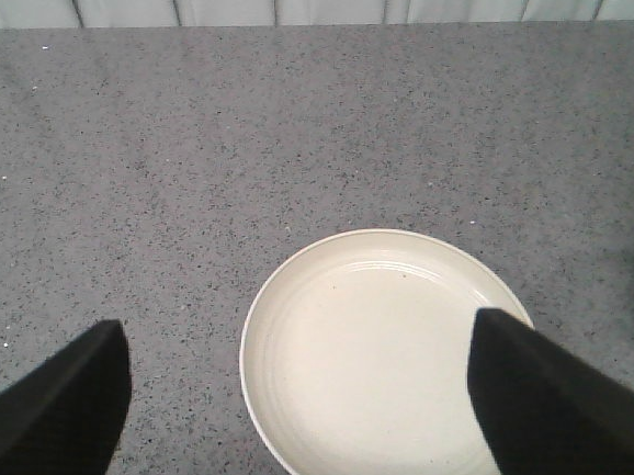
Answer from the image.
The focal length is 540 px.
Find the distance between the spot at [349, 216] and the camera.
=> 46.5 centimetres
Which of the two, the spot at [371, 215] or the spot at [490, 391], is further from the camera?
=> the spot at [371, 215]
What's the distance from my viewpoint to the spot at [457, 128]?
=> 53.1 centimetres
Which is the more distant of the spot at [235, 214] and the spot at [168, 127]?
=> the spot at [168, 127]
Could you estimate how far the spot at [343, 103] is from the camera?
=> 55.8 centimetres
